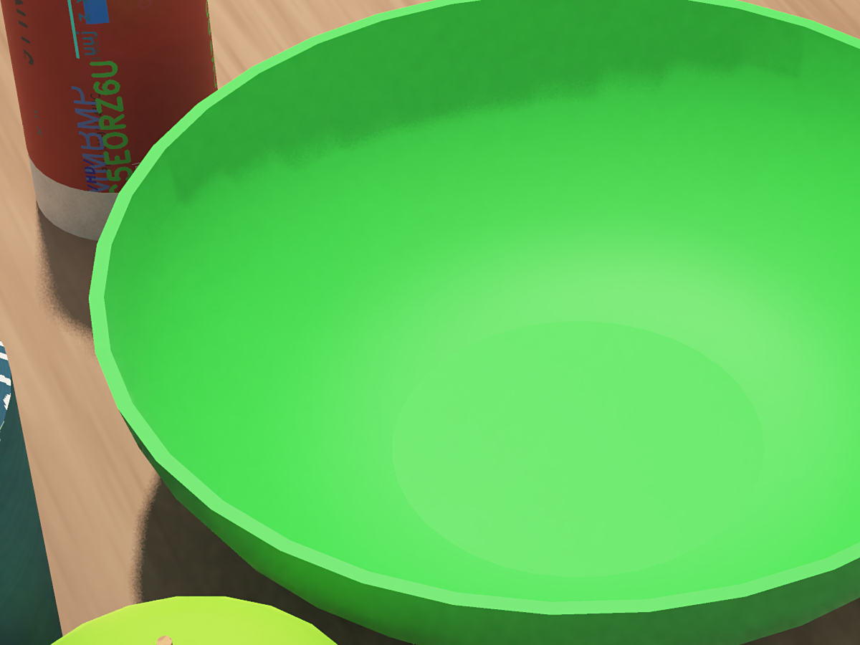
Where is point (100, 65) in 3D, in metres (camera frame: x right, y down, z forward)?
(-0.074, -0.058, 0.590)

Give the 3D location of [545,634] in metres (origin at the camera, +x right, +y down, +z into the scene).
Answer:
(0.020, 0.055, 0.458)

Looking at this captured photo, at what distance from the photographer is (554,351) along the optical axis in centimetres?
58.1

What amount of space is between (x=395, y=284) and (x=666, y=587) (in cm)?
10.7

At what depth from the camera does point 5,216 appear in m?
0.63

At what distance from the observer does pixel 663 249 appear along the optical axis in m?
0.60

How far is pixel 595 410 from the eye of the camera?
1.857ft

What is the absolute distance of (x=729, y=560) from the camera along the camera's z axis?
1.736 feet

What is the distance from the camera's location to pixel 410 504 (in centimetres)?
54.7

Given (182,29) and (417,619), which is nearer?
(417,619)

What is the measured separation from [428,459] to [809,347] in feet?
0.29

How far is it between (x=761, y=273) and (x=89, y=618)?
170 mm

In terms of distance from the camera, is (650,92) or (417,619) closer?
(417,619)

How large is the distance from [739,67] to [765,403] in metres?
0.08

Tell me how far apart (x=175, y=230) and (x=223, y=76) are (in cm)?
12.1

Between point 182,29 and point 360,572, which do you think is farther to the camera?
point 182,29

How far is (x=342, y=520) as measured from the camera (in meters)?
0.54

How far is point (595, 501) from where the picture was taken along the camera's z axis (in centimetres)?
54.5

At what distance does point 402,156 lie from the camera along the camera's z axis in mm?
599

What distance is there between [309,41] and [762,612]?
0.19 m

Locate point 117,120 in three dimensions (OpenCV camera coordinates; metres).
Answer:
(-0.072, -0.046, 0.600)
